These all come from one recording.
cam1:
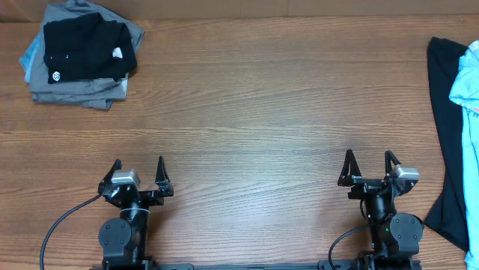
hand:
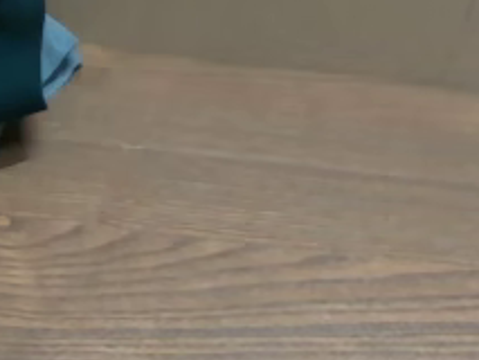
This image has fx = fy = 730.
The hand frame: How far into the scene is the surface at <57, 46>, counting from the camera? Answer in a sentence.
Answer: The camera is 20.3 inches from the surface at <57, 46>.
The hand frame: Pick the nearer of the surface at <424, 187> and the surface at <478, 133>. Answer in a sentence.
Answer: The surface at <424, 187> is nearer the lens.
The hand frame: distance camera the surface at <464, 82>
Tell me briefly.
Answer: Roughly 25.1 inches.
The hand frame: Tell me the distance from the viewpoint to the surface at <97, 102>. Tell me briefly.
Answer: Roughly 20.4 inches from the viewpoint.
